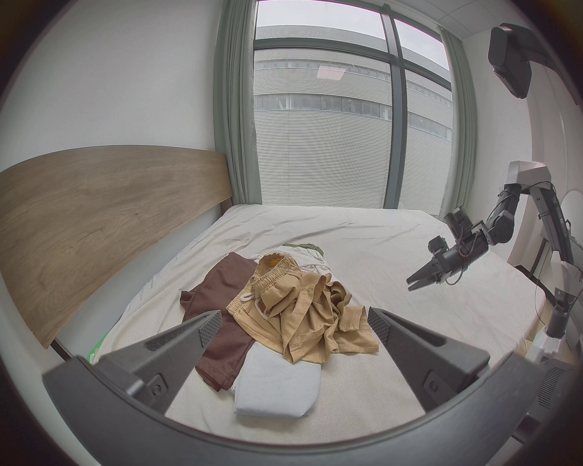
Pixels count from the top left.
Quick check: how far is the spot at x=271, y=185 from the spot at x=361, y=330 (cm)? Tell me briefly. From the spot at x=271, y=185 to the spot at x=361, y=330 it is 137.8cm.
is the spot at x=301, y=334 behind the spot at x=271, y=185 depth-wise No.
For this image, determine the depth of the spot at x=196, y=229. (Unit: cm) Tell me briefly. The estimated depth of the spot at x=196, y=229 from the camera is 89.3cm.
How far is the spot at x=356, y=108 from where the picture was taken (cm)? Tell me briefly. Measured from the camera, the spot at x=356, y=108 is 117.9cm away.
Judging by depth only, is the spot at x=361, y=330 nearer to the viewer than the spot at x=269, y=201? Yes.
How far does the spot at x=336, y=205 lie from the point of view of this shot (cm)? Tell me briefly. From where the picture was taken, the spot at x=336, y=205 is about 153.3cm away.
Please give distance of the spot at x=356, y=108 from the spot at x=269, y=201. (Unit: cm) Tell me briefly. The estimated distance from the spot at x=269, y=201 to the spot at x=356, y=108 is 125.4cm.
